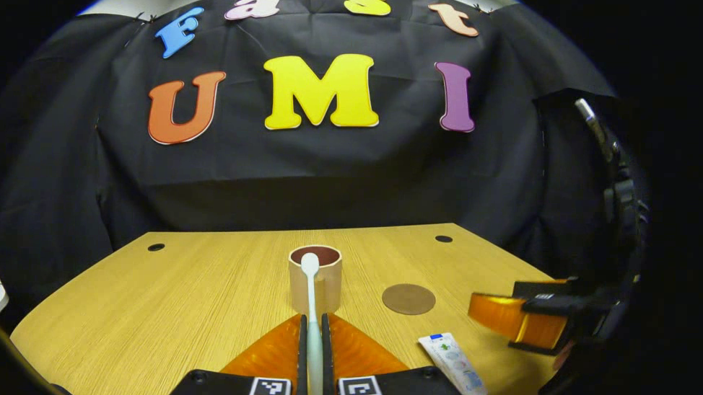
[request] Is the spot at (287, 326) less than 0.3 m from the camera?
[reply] yes
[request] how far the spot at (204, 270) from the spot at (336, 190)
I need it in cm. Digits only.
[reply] 43.5
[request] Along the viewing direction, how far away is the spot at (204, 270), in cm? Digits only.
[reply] 37.9
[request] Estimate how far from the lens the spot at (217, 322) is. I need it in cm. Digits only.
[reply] 23.6
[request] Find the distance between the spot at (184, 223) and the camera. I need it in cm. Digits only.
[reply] 59.9
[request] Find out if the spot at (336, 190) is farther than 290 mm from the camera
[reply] yes
